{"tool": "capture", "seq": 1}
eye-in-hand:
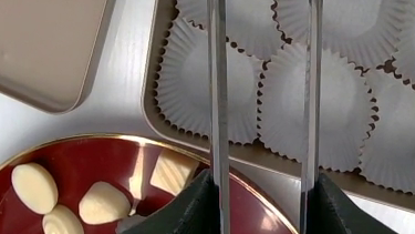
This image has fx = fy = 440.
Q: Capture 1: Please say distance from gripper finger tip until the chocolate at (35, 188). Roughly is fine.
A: Looks like 23 cm.
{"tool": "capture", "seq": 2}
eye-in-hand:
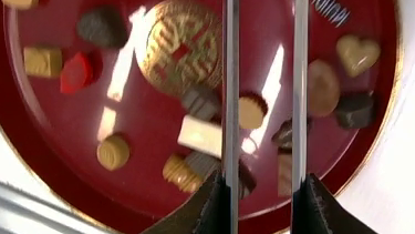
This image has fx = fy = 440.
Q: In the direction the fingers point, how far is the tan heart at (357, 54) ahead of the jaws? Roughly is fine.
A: It's 14 cm.
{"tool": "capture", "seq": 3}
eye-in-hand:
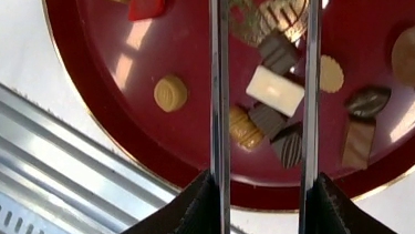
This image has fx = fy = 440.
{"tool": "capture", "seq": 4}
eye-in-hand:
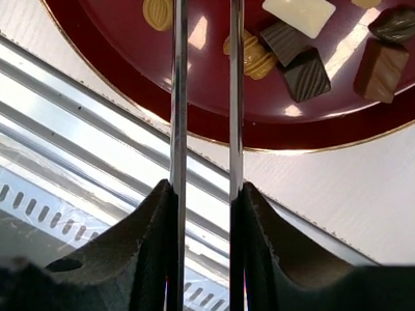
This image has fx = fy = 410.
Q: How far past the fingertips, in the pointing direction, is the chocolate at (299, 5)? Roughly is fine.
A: Roughly 12 cm ahead of the tips.
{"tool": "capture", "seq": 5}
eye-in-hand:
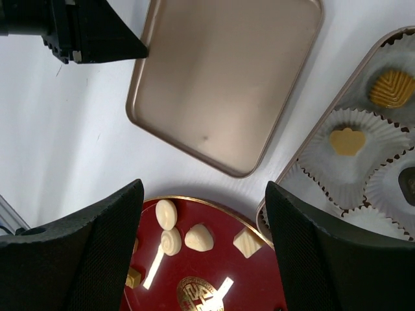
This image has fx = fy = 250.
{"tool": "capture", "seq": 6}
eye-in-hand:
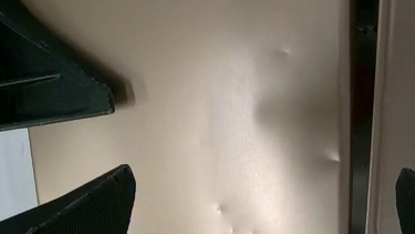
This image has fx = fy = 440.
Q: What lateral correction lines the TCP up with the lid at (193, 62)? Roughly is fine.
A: Maybe 3 cm to the left.
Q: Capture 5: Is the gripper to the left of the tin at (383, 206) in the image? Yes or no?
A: yes
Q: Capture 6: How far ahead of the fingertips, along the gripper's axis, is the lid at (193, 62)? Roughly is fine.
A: Around 7 cm forward.
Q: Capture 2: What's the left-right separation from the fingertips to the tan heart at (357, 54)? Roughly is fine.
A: Roughly 6 cm to the right.
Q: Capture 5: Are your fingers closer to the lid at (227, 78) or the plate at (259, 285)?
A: That's the lid.
